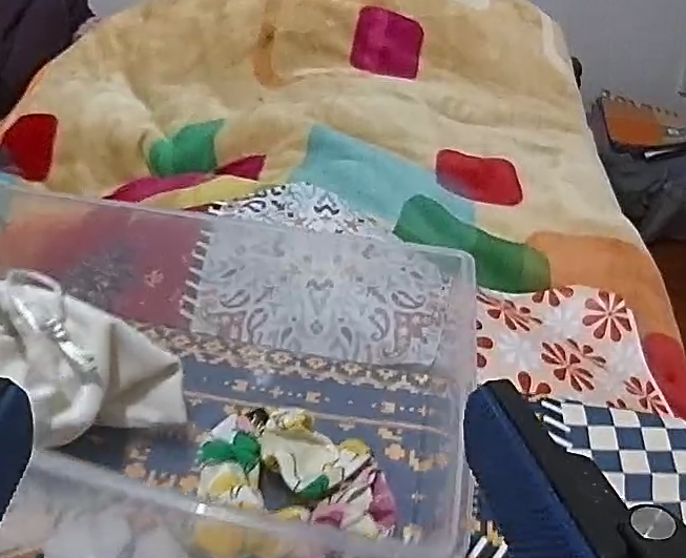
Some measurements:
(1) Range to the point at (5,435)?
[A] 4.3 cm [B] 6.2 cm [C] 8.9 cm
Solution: C
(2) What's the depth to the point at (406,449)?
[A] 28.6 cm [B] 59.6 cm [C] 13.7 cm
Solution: A
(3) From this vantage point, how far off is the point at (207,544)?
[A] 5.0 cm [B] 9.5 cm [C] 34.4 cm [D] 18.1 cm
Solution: D
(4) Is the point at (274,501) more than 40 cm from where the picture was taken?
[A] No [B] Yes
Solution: A
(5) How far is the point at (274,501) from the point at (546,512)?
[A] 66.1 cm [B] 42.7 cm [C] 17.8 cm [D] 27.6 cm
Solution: C
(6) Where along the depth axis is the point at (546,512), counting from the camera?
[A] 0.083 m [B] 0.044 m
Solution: A
